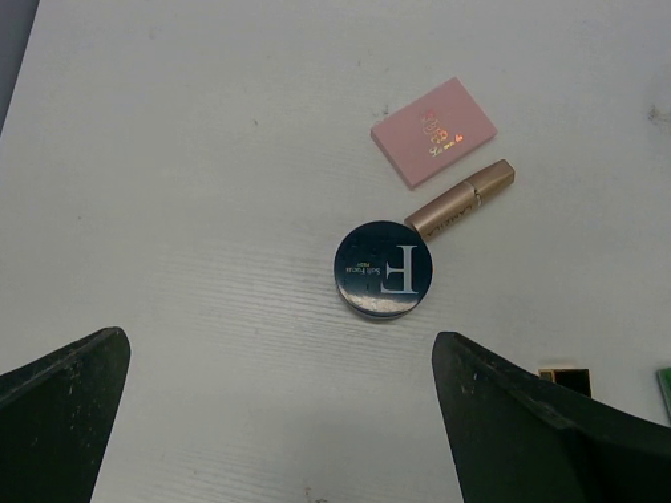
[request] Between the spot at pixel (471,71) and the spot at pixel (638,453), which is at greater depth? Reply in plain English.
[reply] The spot at pixel (471,71), by depth.
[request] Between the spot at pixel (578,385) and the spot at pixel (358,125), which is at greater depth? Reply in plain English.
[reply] The spot at pixel (358,125), by depth.
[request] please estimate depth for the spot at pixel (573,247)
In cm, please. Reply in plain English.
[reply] The spot at pixel (573,247) sits about 36.4 centimetres away.
